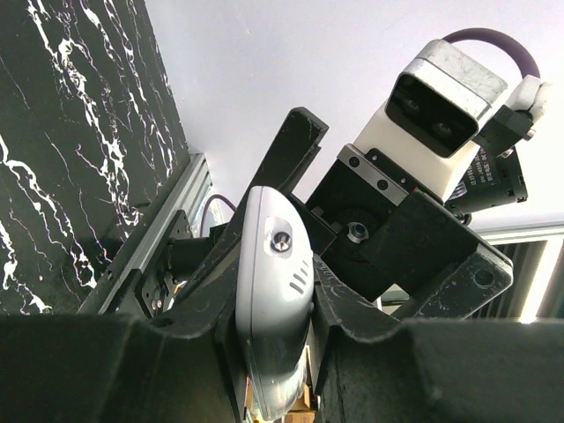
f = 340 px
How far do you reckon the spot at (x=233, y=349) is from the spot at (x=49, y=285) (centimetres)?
28.0 cm
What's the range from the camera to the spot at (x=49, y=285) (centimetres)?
The spot at (x=49, y=285) sits about 29.0 cm away.
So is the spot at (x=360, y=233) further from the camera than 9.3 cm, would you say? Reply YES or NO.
YES
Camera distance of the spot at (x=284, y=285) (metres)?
Roughly 0.083 m.
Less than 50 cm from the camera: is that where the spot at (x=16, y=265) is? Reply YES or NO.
YES
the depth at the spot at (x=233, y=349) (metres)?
It's 0.084 m away.
